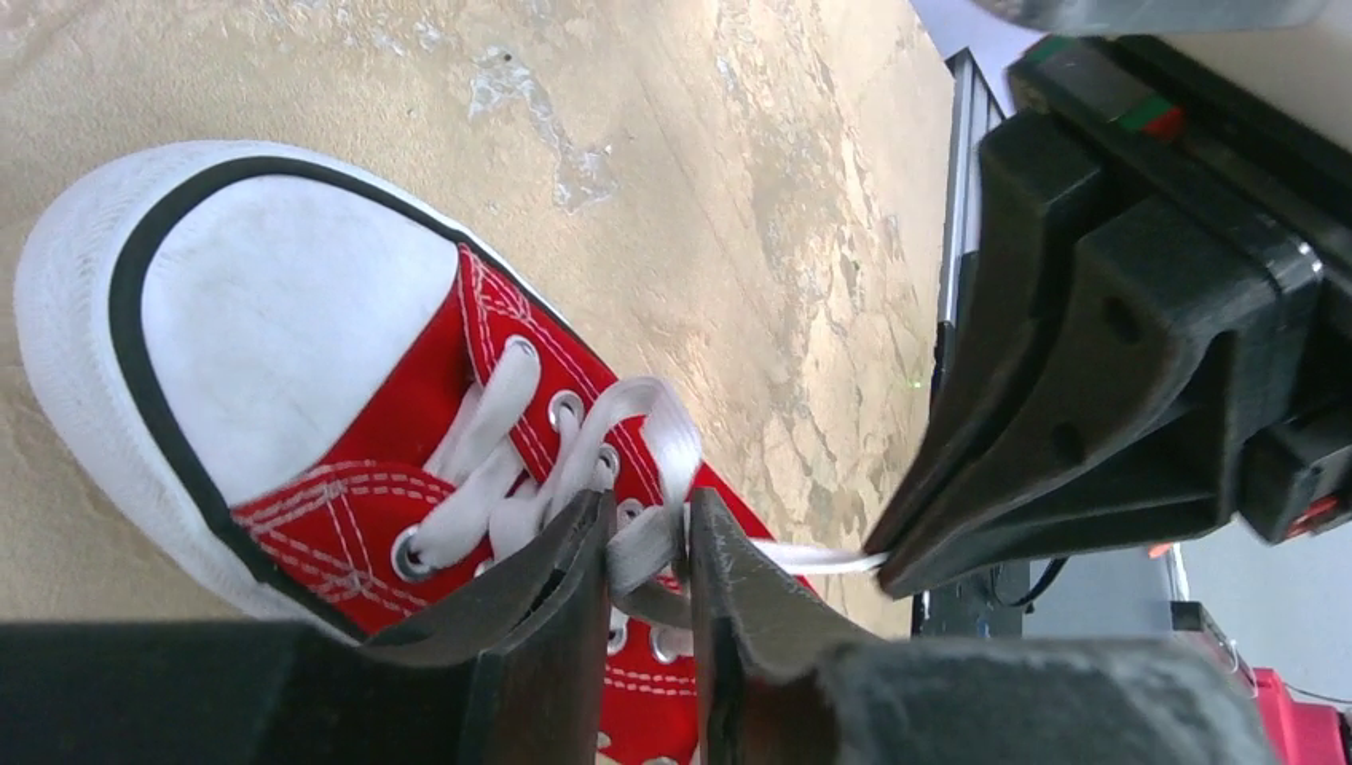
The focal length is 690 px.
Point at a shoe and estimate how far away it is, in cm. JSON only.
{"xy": [326, 399], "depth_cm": 11.3}
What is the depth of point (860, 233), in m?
0.366
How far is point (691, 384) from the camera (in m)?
0.246
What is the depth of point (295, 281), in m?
0.111
